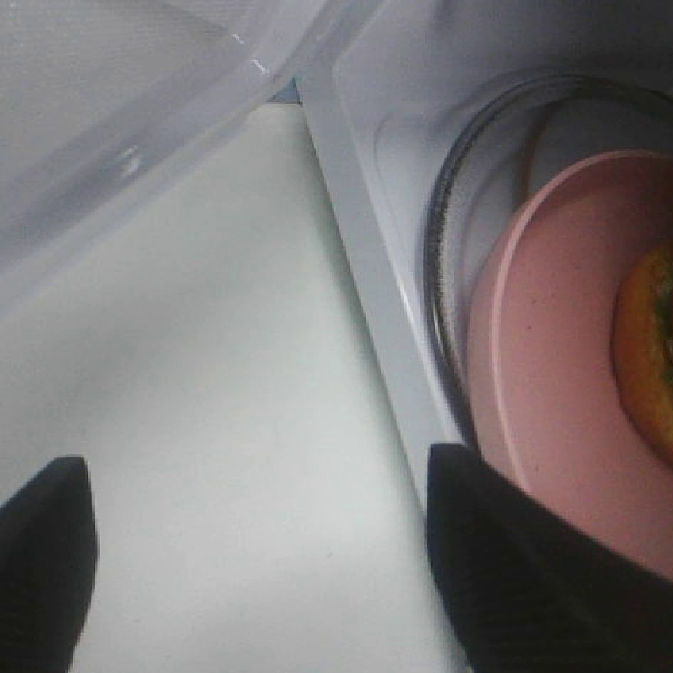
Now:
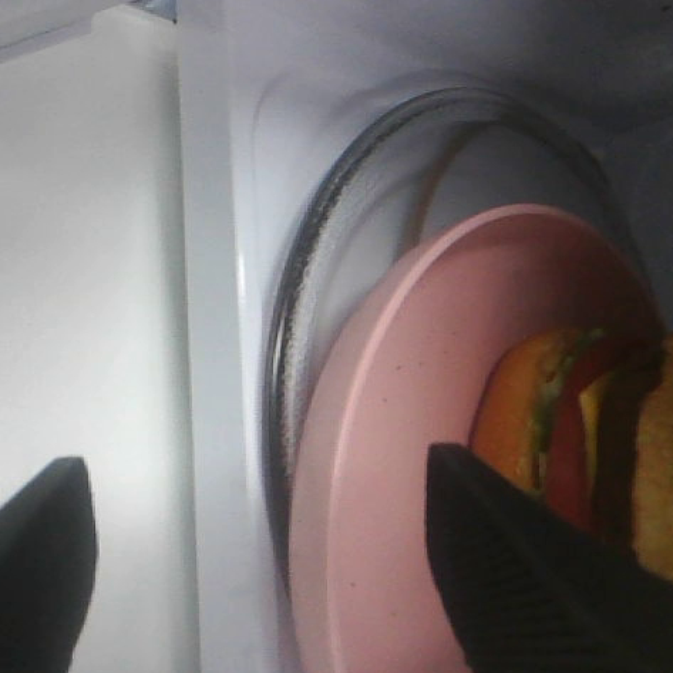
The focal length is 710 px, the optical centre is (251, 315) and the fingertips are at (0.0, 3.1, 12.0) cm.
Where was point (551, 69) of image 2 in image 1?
[608, 41]
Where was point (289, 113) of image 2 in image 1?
[400, 140]
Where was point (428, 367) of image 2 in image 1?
[561, 296]
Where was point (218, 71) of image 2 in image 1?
[341, 127]
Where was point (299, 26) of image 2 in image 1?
[391, 77]
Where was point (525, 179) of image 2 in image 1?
[606, 133]
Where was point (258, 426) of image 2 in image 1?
[432, 363]
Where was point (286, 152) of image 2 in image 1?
[405, 168]
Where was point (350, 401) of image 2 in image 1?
[493, 336]
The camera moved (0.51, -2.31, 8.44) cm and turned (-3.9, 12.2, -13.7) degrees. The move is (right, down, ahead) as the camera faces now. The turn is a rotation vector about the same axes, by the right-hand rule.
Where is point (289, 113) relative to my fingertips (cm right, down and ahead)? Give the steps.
Same point in image 1: (400, 140)
Lens distortion: small
Without the rotation = (400, 140) rotated by (3.9, -12.2, 13.7) degrees = (292, 116)
Disparity in x = 292 − 289 = 3 px, too small to triangulate
Estimated depth ≈ 22.8 cm
Right of the camera = (x − centre x) × depth ÷ focal length = (289 − 251) × 22.8 ÷ 710 = 1.2 cm
Down from the camera = (y − centre y) × depth ÷ focal length = (113 − 315) × 22.8 ÷ 710 = -6.5 cm
From the fingertips = (right, down, depth) − fingertips = (1.2, -6.5, 22.8) − (0.0, 3.1, 12.0) = (1.2, -9.6, 10.8) cm
Between the fingers? no
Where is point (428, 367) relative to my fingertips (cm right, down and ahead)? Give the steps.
Same point in image 1: (561, 296)
Lens distortion: small
Without the rotation = (561, 296) rotated by (3.9, -12.2, 13.7) degrees = (397, 303)
Disparity in y = 303 − 367 = -64 px
Pixels from centre = 303 − 315 = -12 px
Depth = (focal length × move down − pixels from centre × move ahead) ÷ disparity = (710 × (-2.31) − (-12) × 8.44) ÷ (-64) = (-1640.1 − (-101.28)) ÷ (-64) = -1538.82 ÷ (-64) = 24.0 cm
Right of the camera = (x − centre x) × depth ÷ focal length = (428 − 251) × 24.0 ÷ 710 = 6.0 cm
Down from the camera = (y − centre y) × depth ÷ focal length = (367 − 315) × 24.0 ÷ 710 = 1.8 cm
From the fingertips = (right, down, depth) − fingertips = (6.0, 1.8, 24.0) − (0.0, 3.1, 12.0) = (6.0, -1.3, 12.0) cm
Between the fingers? no
